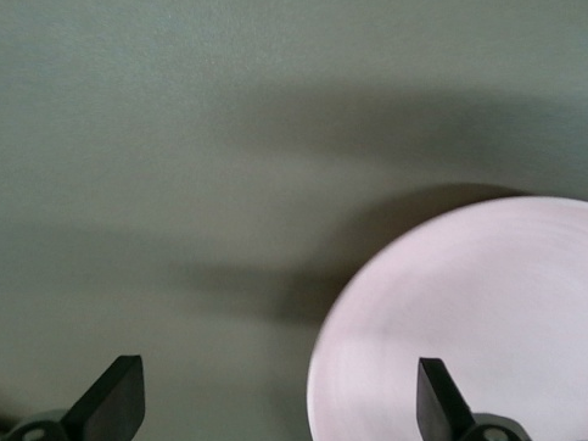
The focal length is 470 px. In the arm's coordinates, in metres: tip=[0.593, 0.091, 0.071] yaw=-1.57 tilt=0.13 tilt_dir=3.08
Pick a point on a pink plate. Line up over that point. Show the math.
Pink plate: at (553, 305)
Where the gripper would land: (289, 305)
Error right in the image ≈ 0.128 m
Error up in the image ≈ -0.001 m
Image right, in the arm's axes = (cos(yaw), sin(yaw)) = (cos(-1.57), sin(-1.57)) = (0.001, -1.000)
Image up, in the arm's axes = (-sin(yaw), cos(yaw)) = (1.000, 0.001)
Move = error right * image right + error up * image up = 0.128 * (0.001, -1.000) + (-0.001) * (1.000, 0.001) = (-0.001, -0.128) m
Target = tip + move = (0.593, 0.091) + (-0.001, -0.128) = (0.592, -0.037) m
Distance to move = sqrt((-0.001)^2 + (-0.128)^2) = 0.128 m
Already lined up (within 0.02 m)? 0.128 >= 0.02, so no
